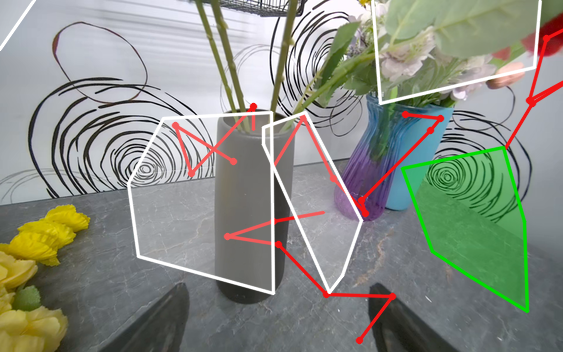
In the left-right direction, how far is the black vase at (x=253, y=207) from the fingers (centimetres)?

2.4 cm left

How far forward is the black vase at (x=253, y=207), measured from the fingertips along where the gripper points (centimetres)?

Approximately 8.5 cm

